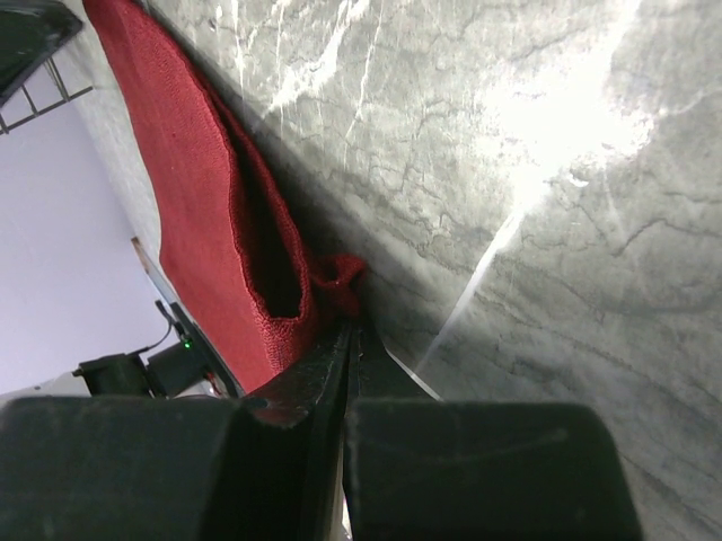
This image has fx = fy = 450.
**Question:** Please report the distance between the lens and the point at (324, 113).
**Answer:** 11.7 cm

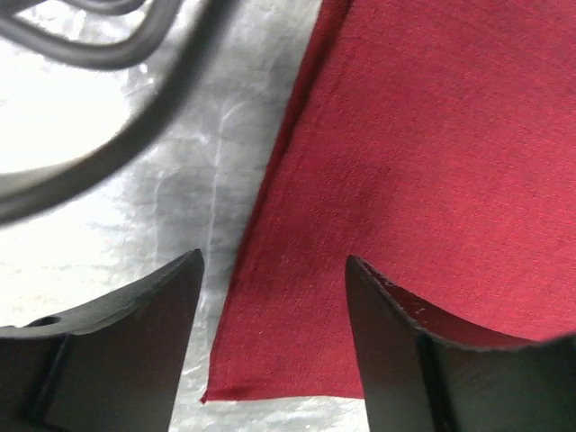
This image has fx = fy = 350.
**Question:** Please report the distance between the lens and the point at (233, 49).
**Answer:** 12.2 cm

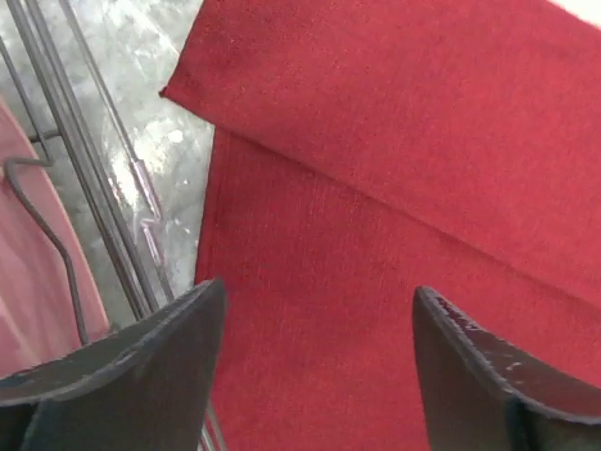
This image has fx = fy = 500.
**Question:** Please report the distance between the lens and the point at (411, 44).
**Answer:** 30.5 cm

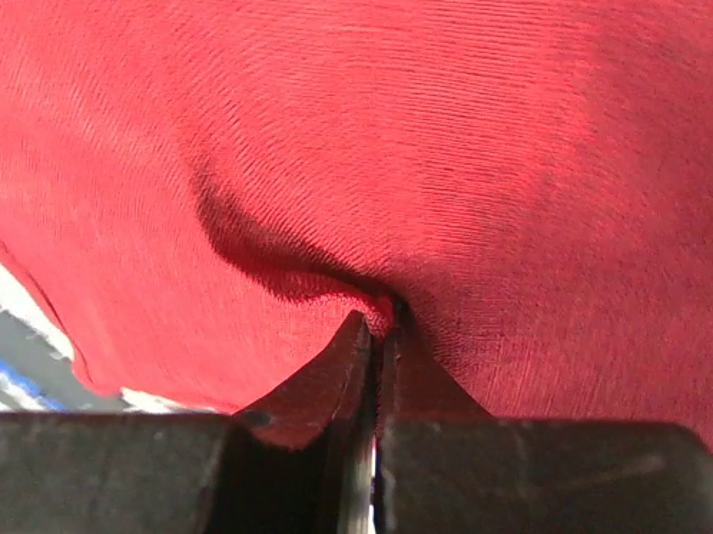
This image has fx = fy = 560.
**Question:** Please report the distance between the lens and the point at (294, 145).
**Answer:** 12.2 cm

